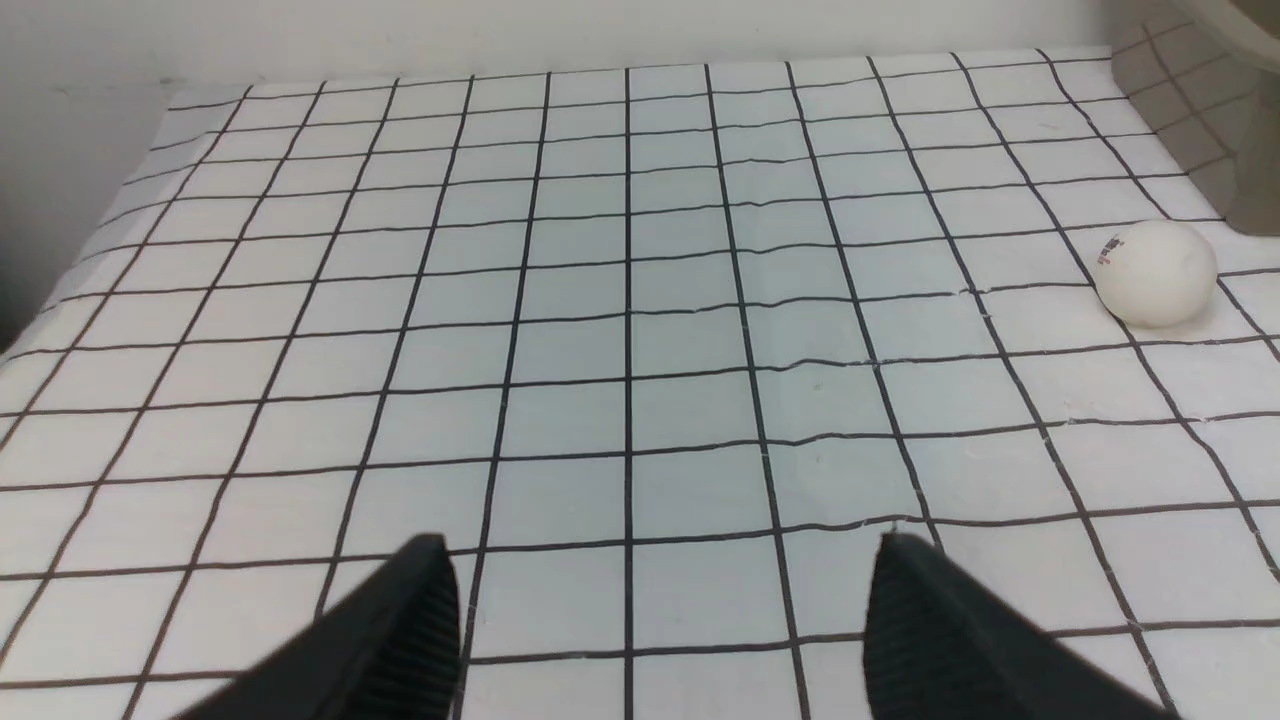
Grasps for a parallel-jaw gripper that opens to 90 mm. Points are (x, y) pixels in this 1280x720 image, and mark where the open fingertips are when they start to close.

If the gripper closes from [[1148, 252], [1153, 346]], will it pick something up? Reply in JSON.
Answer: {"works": true}

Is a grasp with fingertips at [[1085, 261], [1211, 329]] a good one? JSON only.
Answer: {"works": true}

